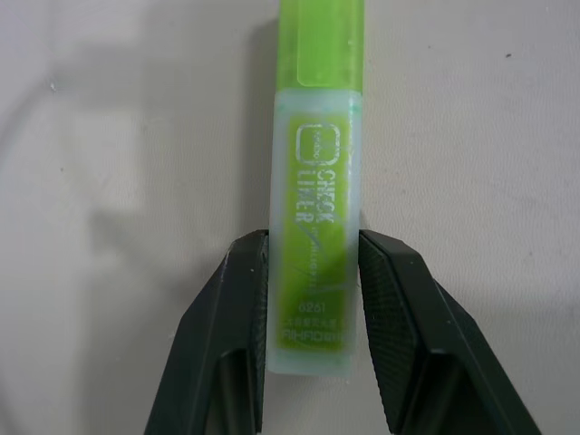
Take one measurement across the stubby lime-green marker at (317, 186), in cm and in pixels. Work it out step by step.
Physical span ≈ 2.3 cm
Opposite edges: (272, 185), (359, 188)
Span in the image = sqrt((359 - 272)^2 + (188 - 185)^2) = 87 px
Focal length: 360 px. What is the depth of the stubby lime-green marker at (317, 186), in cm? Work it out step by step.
Depth = focal length * physical span / span in the image = 360 * 2.3 / 87 = 9.5 cm
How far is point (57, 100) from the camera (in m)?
0.121
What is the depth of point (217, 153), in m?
0.110
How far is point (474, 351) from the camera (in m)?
0.061
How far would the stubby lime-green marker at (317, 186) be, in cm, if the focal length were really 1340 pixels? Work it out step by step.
Depth = focal length * physical span / span in the image = 1340 * 2.3 / 87 = 35.4 cm
